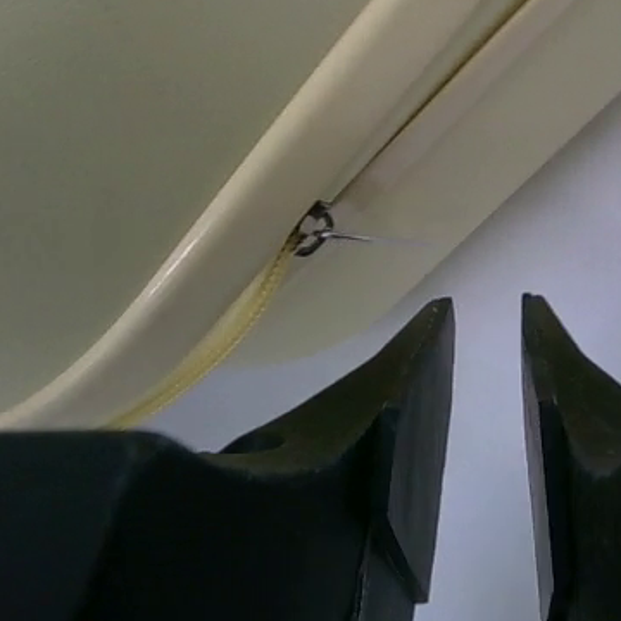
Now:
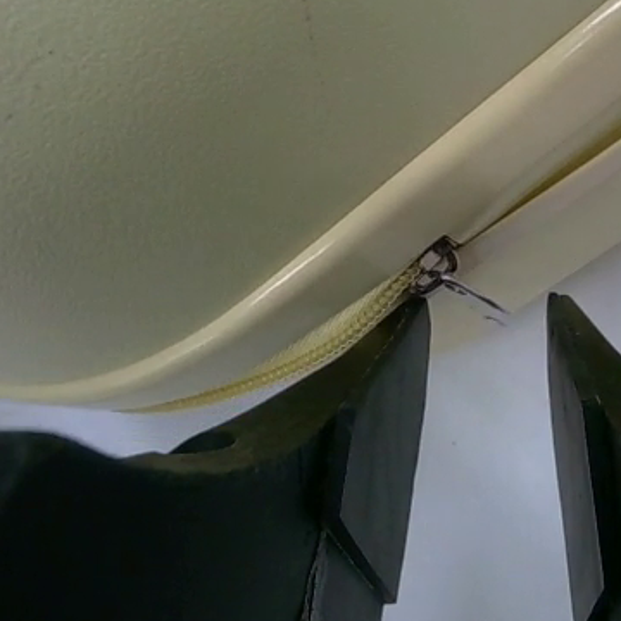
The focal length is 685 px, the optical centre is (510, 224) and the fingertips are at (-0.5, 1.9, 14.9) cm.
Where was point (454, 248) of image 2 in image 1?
[328, 208]
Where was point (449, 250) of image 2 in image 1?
[323, 212]
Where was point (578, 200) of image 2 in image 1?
[450, 134]
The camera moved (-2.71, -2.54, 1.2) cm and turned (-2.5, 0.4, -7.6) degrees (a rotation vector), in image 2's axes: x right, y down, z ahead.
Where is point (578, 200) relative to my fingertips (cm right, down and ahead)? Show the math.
Match in image 1: (450, 134)
Lens distortion: small
Without the rotation = (450, 134) rotated by (2.5, -0.4, 7.6) degrees = (459, 96)
Disparity in x = 459 - 578 = -119 px
Pixels from centre = 459 - 510 = -51 px
Depth = (focal length · move right - pixels from centre · move ahead) / disparity = (685 · (-2.71) - (-51) · 1.2) / (-119) = (-1856.35 - (-61.2)) / (-119) = -1795.15 / (-119) = 15.1 cm
Right of the camera = (x - centre x) · depth / focal length = (578 - 510) · 15.1 / 685 = 1.5 cm
Down from the camera = (y - centre y) · depth / focal length = (200 - 224) · 15.1 / 685 = -0.5 cm
Offset = (right, down, depth) - fingertips = (1.5, -0.5, 15.1) - (-0.5, 1.9, 14.9) = (2.0, -2.4, 0.2) cm
Between the fingers? no
